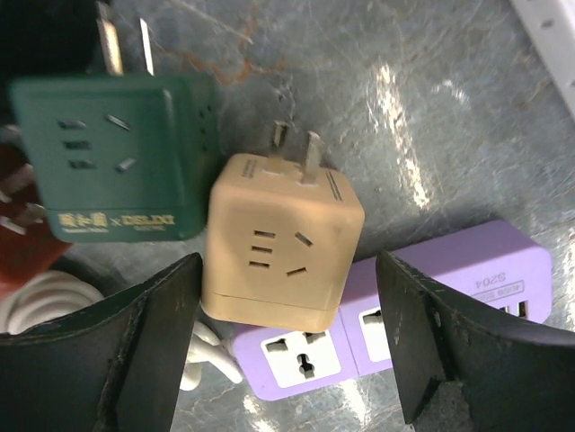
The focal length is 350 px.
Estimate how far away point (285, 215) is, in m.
0.124
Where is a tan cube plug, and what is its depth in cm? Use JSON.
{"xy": [286, 220], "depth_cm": 12.5}
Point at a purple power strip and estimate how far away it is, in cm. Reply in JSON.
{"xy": [488, 261], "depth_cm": 16.2}
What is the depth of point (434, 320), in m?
0.090
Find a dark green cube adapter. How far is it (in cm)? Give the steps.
Location: (122, 150)
Endpoints: (114, 76), (119, 241)
Size in pixels = sqrt((119 - 114)^2 + (241 - 76)^2) = 165 px
Physical size ≈ 5.5 cm
Distance from the camera = focal length * physical size / size in pixels = 350 * 5.5 / 165 = 11.7 cm
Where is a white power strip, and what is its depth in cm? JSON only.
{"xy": [548, 20], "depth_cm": 13.4}
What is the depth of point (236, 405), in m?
0.241
